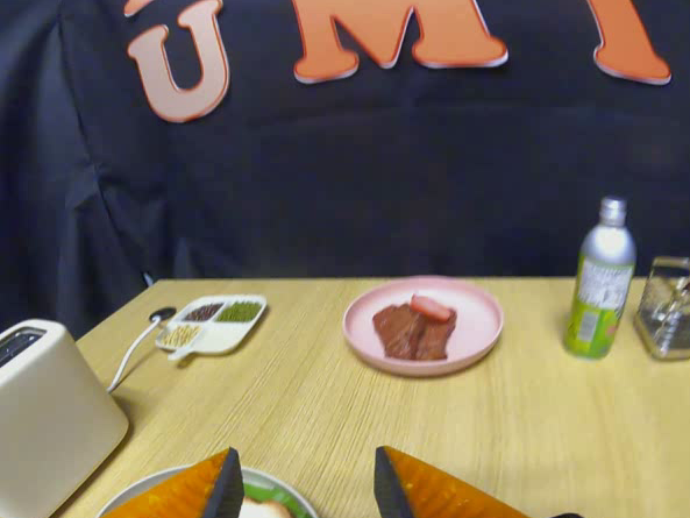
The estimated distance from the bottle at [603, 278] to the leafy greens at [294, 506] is 0.356m.
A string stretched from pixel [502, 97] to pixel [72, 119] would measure 1.097m.
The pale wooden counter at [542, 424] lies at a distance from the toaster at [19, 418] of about 0.470m.
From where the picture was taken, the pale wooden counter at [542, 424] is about 0.285m away.
